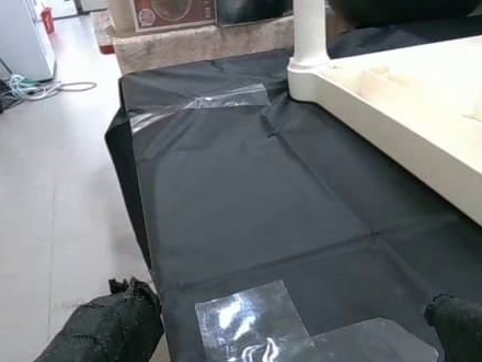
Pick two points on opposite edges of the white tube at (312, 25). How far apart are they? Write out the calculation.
Physical size ≈ 3.8 cm
Edges: (294, 25), (325, 25)
Apparent size = 325 - 294 = 31 px
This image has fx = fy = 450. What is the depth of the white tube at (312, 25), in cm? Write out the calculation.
Depth = focal length × physical size / apparent size = 450 × 3.8 / 31 = 55.2 cm
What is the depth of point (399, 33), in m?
0.785
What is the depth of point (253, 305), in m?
0.264
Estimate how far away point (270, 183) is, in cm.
38.4
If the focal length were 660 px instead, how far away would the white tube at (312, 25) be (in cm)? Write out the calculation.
Depth = focal length × physical size / apparent size = 660 × 3.8 / 31 = 80.9 cm
